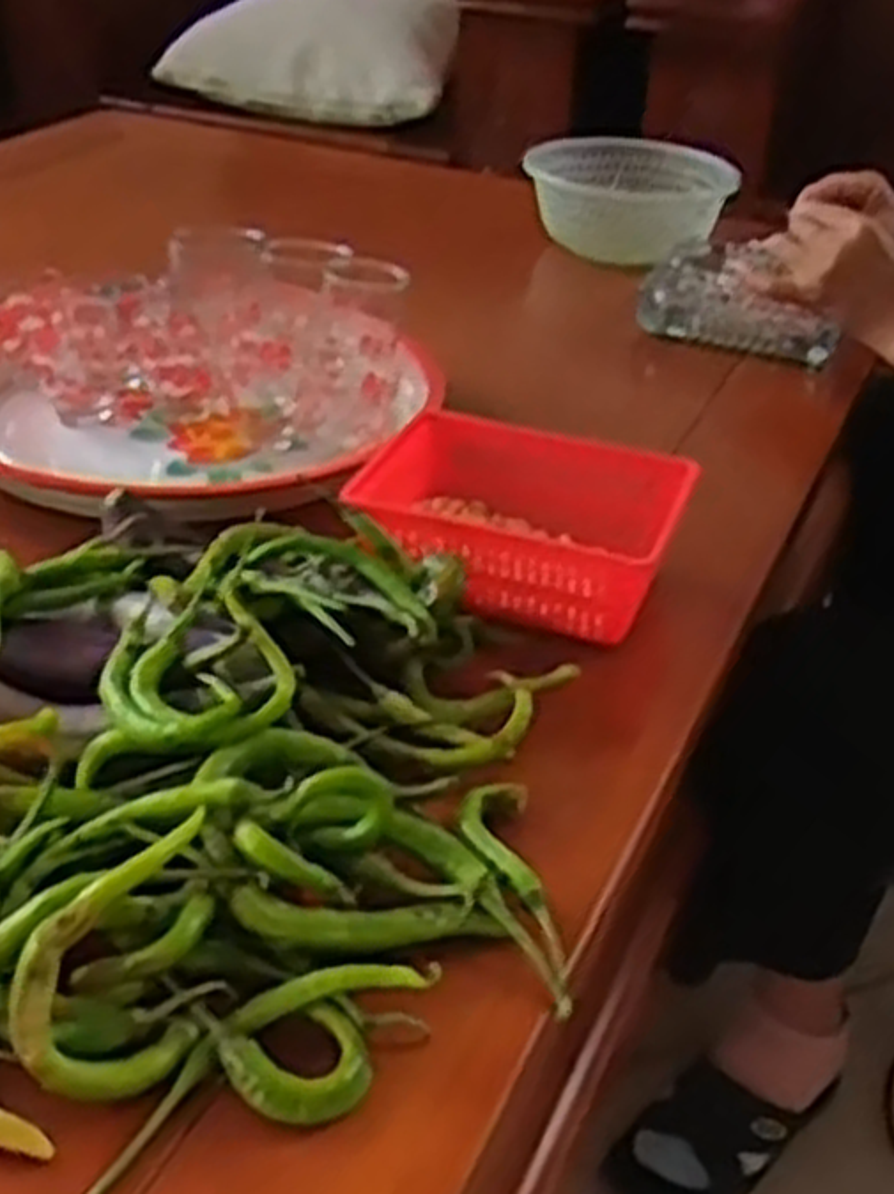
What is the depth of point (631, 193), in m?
1.146
